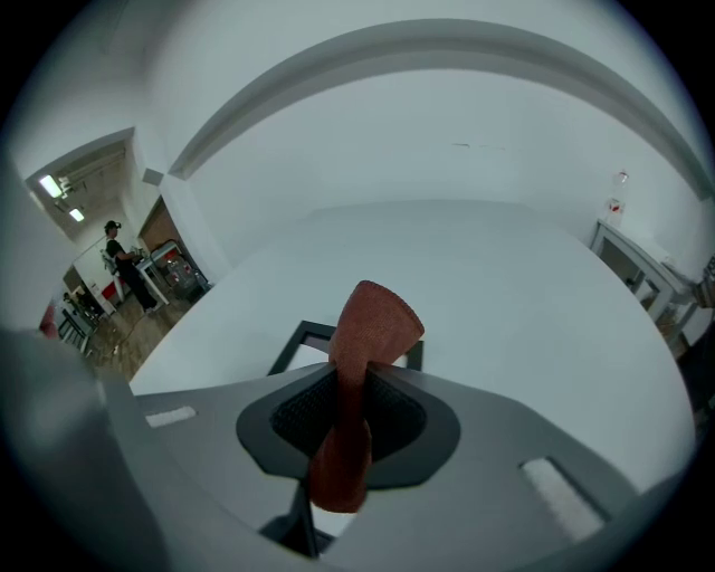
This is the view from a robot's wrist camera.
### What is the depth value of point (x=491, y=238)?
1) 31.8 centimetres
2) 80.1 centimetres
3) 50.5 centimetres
1) 31.8 centimetres

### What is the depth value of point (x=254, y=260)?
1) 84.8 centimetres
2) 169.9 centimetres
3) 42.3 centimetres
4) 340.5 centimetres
3) 42.3 centimetres

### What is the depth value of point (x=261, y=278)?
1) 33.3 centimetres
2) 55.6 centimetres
1) 33.3 centimetres

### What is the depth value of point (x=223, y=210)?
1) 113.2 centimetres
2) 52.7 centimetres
1) 113.2 centimetres

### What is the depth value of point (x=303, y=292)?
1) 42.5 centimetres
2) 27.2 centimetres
2) 27.2 centimetres

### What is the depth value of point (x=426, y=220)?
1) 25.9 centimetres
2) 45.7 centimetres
2) 45.7 centimetres

